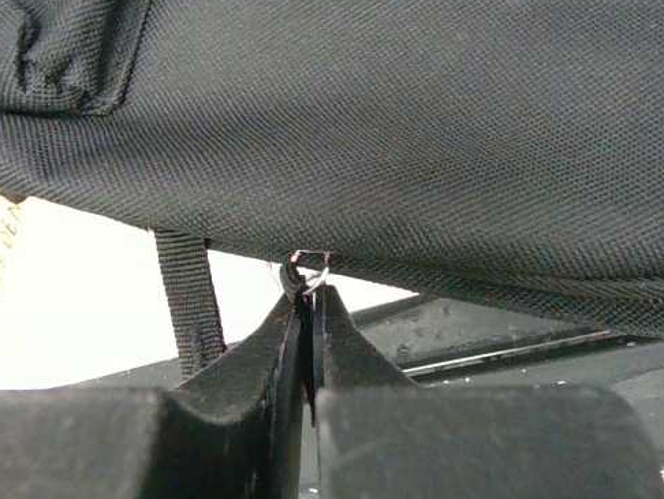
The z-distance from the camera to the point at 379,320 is 9.3 in.
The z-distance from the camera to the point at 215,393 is 3.1 in.
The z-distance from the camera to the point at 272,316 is 4.7 in.
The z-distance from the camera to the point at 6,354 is 12.9 in.
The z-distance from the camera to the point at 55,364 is 12.3 in.
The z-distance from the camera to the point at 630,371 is 7.4 in.
